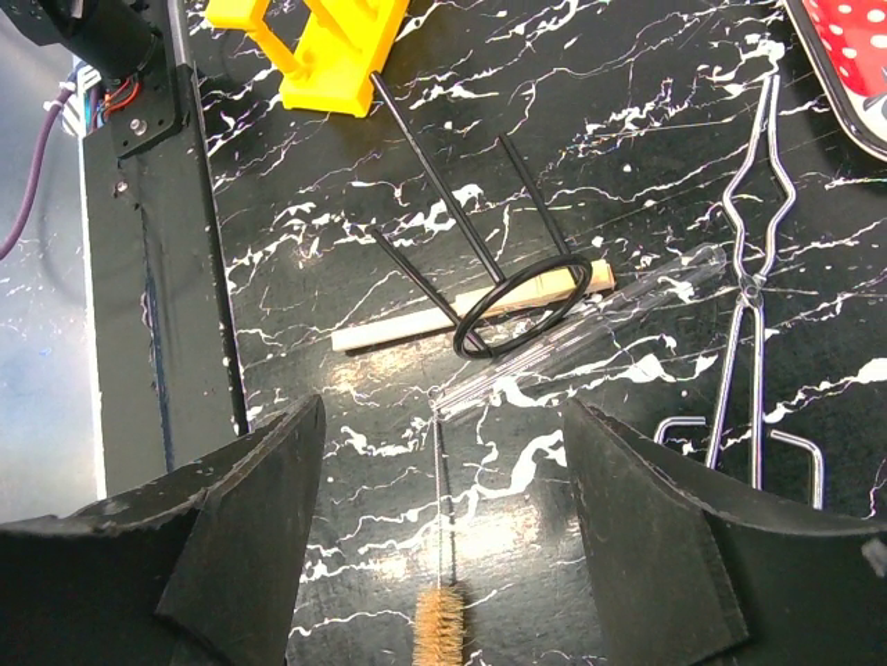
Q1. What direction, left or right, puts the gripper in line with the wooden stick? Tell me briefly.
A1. From what I can see, right.

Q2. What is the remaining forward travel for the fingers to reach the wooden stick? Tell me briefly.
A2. Close to 5.4 inches.

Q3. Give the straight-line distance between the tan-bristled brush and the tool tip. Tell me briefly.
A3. About 7.3 inches from the tan-bristled brush.

